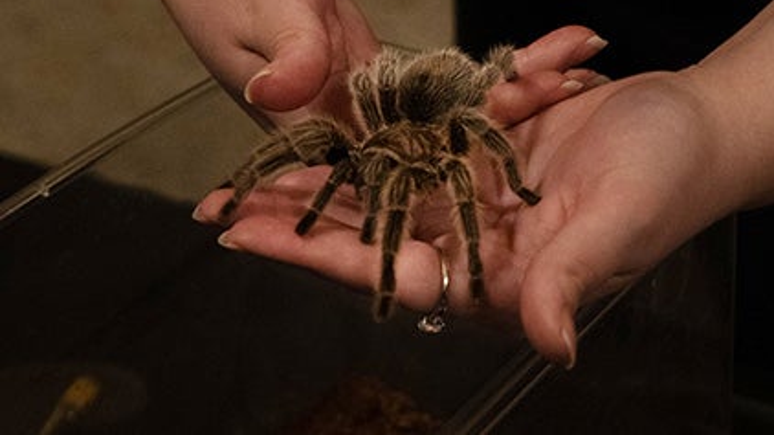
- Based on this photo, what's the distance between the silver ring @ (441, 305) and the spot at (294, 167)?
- In the real scene, the silver ring @ (441, 305) and the spot at (294, 167) are separated by 7.7 centimetres, point to point.
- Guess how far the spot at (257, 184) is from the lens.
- The spot at (257, 184) is at a depth of 57.1 centimetres.
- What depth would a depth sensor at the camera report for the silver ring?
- The camera is separated from the silver ring by 53.5 centimetres.
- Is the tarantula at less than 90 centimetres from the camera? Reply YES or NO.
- YES
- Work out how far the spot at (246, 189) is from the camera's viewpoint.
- Seen from the camera, the spot at (246, 189) lies at a depth of 56.4 centimetres.
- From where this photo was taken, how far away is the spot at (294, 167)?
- The depth of the spot at (294, 167) is 58.7 centimetres.
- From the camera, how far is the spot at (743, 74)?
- The camera is separated from the spot at (743, 74) by 54.0 centimetres.
